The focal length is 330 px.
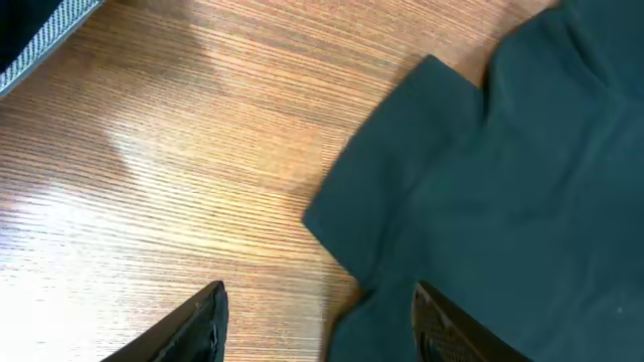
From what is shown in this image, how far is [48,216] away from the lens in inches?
7.12

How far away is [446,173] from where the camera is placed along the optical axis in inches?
10.31

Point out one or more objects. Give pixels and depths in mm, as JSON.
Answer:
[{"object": "sleeve", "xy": [404, 201], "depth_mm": 252}]

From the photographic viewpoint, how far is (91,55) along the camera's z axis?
18.4 cm

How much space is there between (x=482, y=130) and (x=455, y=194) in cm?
6.0

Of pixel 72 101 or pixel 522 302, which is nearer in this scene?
pixel 72 101

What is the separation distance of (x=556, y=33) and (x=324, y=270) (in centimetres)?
29.1

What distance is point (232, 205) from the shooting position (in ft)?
0.697

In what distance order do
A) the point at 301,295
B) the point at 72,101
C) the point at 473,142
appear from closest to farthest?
the point at 72,101
the point at 301,295
the point at 473,142

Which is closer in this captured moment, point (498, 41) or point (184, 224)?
point (184, 224)

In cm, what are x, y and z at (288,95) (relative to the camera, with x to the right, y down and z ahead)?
(-2.3, -5.9, 22.1)

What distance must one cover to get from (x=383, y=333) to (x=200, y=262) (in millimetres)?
148

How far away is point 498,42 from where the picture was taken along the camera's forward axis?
27.6cm

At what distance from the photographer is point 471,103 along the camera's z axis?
268 millimetres

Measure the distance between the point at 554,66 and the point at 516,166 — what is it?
10.1cm

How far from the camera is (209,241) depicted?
0.685 feet

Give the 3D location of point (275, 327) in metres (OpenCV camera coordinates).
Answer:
(-0.033, 0.101, 0.225)

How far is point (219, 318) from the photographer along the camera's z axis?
8.8 centimetres
